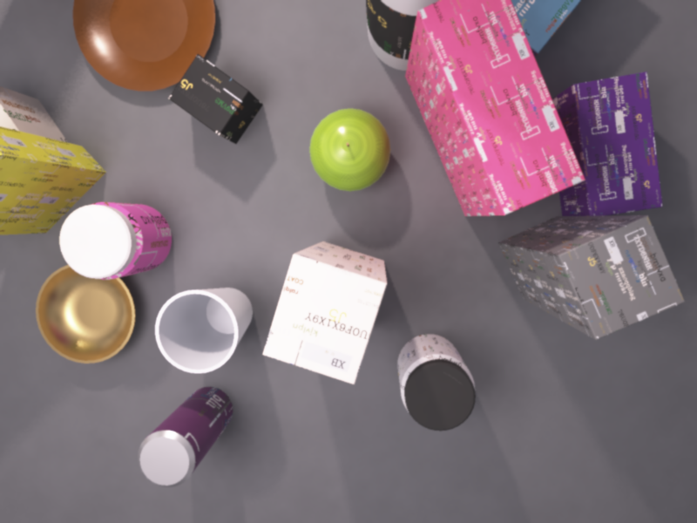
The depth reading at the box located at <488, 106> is 15.4 inches.
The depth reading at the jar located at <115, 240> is 19.7 inches.
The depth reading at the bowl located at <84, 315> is 23.9 inches.
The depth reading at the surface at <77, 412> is 24.4 inches.
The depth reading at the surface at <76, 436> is 24.5 inches.
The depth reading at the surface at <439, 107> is 18.1 inches.
